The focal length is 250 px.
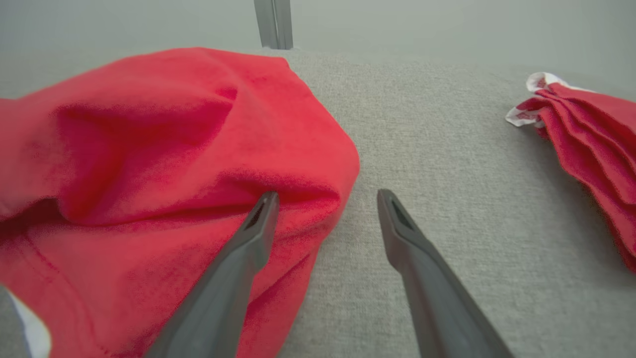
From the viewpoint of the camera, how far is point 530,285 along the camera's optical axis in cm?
12.0

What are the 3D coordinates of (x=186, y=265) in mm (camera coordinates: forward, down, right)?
(89, 32, -48)

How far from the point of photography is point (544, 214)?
0.474ft

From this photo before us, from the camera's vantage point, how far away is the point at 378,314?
11.2 centimetres

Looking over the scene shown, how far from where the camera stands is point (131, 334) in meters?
0.08

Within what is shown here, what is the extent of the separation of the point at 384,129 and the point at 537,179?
10.9cm

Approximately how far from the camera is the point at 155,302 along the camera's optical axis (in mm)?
84

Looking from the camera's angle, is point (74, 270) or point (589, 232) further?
point (589, 232)

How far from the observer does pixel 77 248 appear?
0.321 ft

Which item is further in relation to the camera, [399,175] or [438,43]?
[438,43]

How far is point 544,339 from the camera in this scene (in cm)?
10.6

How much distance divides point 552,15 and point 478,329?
686 mm

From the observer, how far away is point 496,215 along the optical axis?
144 mm

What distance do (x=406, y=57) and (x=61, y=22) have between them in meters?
0.83

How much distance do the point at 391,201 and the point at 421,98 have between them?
159 mm

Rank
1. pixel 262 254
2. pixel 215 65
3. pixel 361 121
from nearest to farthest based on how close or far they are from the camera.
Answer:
pixel 262 254 → pixel 215 65 → pixel 361 121

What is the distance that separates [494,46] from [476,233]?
0.57m

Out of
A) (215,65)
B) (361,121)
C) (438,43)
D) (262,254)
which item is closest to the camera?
(262,254)

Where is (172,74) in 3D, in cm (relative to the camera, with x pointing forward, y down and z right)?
(11.5, -5.0, -6.8)

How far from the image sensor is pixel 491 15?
1.529 feet

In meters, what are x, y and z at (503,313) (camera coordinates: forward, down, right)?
(0.112, 0.064, 0.089)

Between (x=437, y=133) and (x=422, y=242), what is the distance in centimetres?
13.6

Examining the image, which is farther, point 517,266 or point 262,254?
point 517,266
